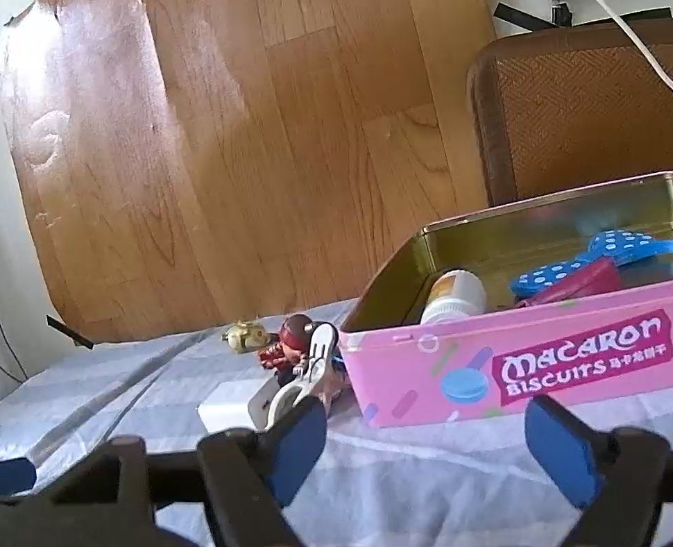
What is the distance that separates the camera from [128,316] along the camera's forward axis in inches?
29.03

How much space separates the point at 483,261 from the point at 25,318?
0.781 m

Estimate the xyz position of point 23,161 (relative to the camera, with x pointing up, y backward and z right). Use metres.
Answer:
(0.178, -0.703, -0.512)

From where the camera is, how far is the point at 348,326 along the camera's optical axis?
1.096 feet

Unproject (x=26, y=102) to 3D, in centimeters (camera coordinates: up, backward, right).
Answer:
(26.3, -66.9, -49.9)

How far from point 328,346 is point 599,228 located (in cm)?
33.8

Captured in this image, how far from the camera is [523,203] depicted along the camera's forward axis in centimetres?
52.7

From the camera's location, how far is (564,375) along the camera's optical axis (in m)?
0.269

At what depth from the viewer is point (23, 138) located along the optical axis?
690 millimetres

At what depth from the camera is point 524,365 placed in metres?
0.275

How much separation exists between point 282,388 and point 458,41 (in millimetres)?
405

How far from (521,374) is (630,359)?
0.065m

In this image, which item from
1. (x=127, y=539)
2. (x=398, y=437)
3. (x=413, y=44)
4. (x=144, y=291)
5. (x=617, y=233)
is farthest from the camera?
(x=144, y=291)

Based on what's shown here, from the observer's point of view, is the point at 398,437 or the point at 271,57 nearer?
the point at 398,437

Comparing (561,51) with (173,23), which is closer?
(561,51)

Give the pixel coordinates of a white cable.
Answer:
(657, 65)

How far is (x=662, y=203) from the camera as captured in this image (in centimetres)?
46.5

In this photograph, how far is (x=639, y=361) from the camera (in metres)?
0.250
